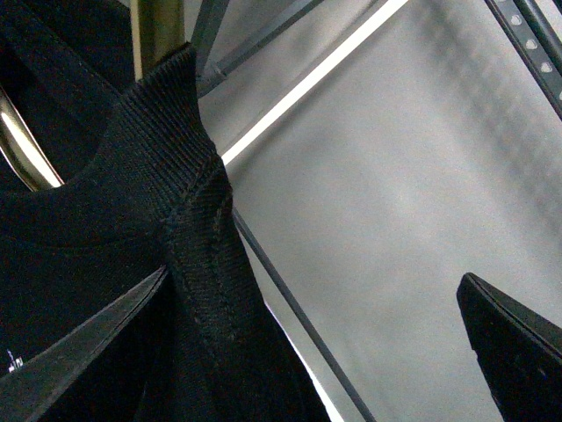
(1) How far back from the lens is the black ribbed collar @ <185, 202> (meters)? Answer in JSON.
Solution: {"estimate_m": 0.079}
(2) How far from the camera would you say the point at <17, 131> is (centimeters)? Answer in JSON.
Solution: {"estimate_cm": 13.4}
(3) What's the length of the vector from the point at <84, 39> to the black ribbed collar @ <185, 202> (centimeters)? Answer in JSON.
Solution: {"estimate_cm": 7.6}
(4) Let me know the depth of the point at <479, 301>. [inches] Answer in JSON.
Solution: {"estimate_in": 3.5}
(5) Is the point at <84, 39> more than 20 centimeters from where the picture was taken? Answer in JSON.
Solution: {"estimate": false}
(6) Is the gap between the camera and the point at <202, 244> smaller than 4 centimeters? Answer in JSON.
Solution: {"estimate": false}
